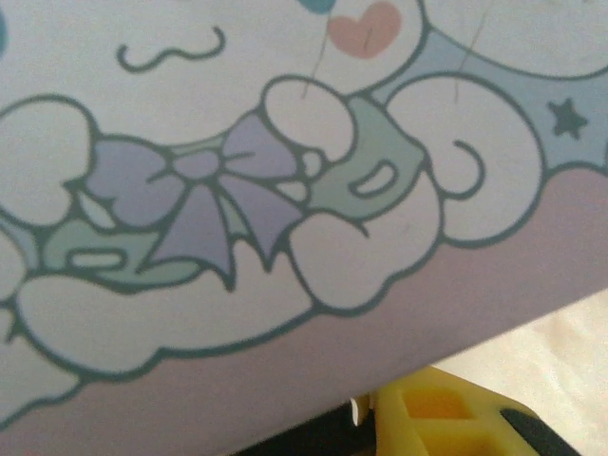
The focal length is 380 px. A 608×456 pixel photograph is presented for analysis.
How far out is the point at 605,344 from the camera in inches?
5.27

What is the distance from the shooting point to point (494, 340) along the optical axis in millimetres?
125

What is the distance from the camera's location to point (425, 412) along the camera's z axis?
63 millimetres

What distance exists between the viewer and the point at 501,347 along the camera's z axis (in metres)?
0.125

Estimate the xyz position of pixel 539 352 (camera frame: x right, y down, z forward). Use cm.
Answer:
(8.3, 4.2, 12.8)

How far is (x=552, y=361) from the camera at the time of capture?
0.422ft

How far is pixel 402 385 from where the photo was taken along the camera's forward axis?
2.49 inches

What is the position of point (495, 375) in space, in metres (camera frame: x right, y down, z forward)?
(0.066, 0.048, 0.123)

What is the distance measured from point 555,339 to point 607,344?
23 millimetres

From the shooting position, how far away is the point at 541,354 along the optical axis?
0.128m

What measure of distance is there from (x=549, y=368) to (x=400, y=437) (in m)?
0.103

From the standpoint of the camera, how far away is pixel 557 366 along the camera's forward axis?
0.129 meters

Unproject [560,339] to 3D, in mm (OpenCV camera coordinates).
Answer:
(92, 38, 130)

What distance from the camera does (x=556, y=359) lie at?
12.9cm
